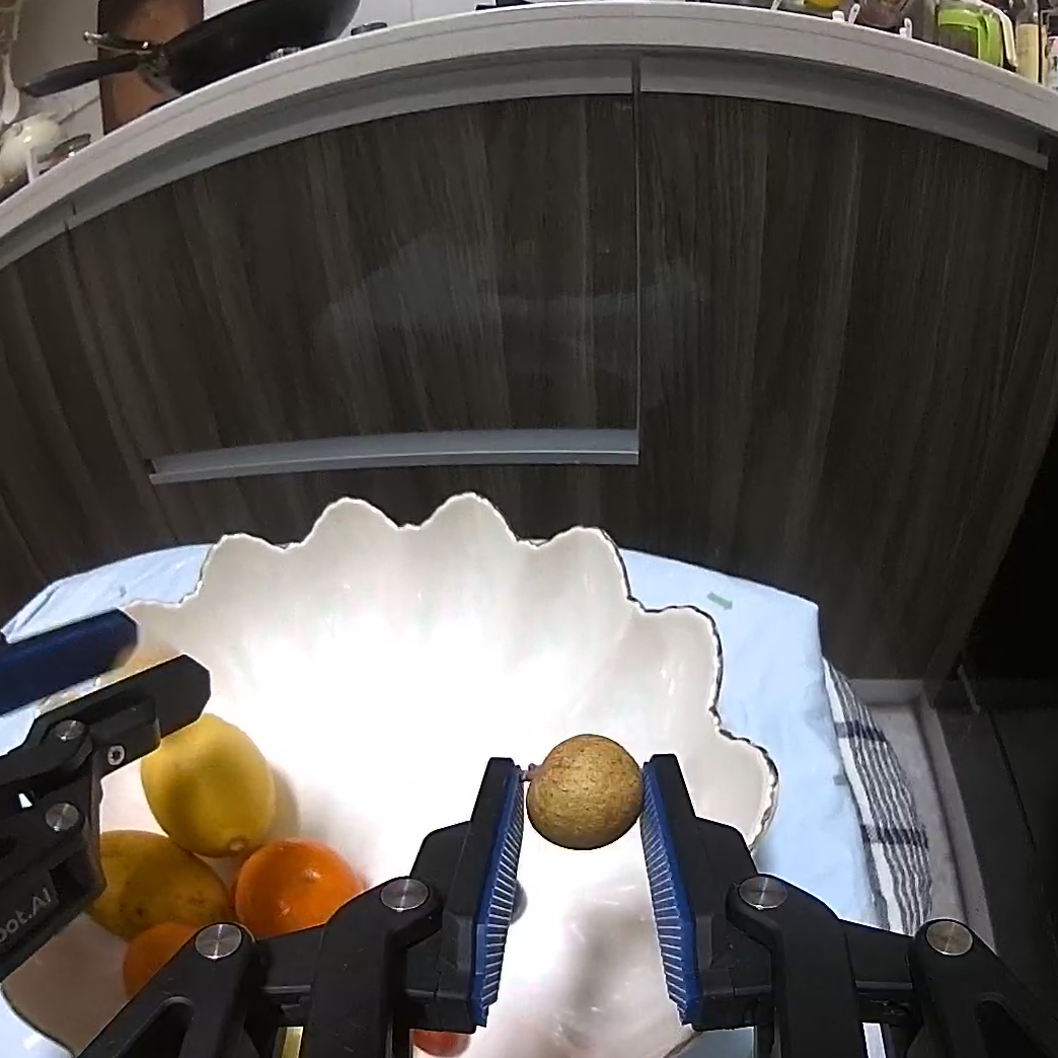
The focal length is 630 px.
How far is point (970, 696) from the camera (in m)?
0.627
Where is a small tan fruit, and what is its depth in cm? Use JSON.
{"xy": [584, 798], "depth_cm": 10.9}
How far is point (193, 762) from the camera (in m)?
0.189
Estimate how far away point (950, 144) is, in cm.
32.9
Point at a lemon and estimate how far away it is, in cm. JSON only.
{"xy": [207, 779], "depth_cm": 18.9}
